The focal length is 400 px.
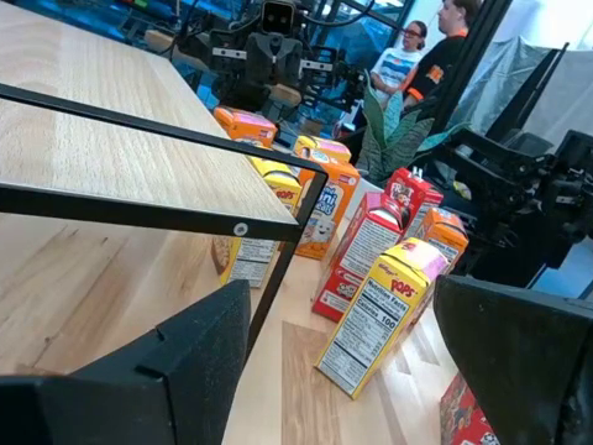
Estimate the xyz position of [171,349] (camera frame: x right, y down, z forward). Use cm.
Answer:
(-2.1, 2.1, 6.8)

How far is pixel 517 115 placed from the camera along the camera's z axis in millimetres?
2497

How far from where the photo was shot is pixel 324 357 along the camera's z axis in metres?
0.339

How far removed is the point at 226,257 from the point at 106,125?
18.5 cm

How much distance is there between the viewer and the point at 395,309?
11.96 inches

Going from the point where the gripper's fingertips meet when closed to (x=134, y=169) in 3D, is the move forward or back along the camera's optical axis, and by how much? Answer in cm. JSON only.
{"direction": "forward", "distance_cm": 8.2}

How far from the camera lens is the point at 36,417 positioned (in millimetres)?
38

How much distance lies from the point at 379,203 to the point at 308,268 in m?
0.147

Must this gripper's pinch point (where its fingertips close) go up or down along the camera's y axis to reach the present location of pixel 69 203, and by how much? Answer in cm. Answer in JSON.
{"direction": "up", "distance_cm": 2.7}

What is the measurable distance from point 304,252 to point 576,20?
3.814 meters

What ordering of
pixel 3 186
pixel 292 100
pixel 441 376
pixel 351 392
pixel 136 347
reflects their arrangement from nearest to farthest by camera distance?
pixel 136 347 → pixel 3 186 → pixel 351 392 → pixel 441 376 → pixel 292 100

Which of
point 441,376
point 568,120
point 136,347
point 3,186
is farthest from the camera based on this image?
point 568,120

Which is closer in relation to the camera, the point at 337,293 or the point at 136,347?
the point at 136,347

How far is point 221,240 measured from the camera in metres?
0.397

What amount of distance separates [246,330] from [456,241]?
1.162ft

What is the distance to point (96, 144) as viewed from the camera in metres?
0.197

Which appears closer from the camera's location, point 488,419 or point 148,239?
point 488,419

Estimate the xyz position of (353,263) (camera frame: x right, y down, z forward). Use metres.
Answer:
(0.055, 0.040, 0.383)

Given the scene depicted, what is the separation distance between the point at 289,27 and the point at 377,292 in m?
0.464

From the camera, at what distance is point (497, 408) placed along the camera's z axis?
76mm

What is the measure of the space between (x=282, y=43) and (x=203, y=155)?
396mm

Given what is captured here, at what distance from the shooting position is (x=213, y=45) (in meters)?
0.579

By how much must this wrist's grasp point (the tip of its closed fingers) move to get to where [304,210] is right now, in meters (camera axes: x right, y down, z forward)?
(-0.008, -0.026, 0.108)

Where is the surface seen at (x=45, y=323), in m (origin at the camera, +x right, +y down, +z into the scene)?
(-0.174, 0.070, 0.277)

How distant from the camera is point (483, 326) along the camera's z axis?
7.8 cm

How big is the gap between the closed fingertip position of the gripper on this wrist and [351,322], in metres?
0.221
